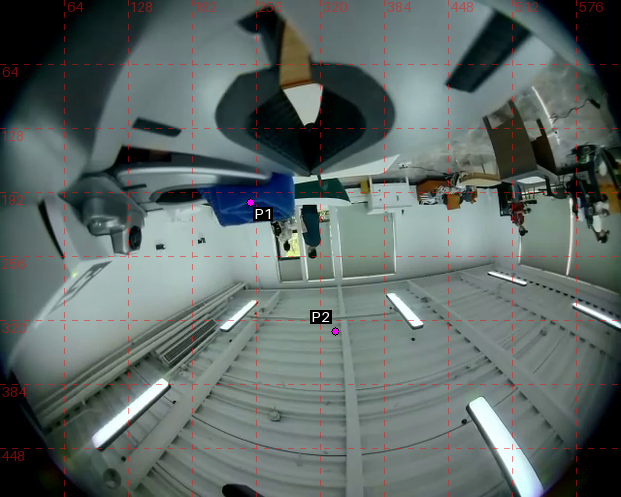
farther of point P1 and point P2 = point P2
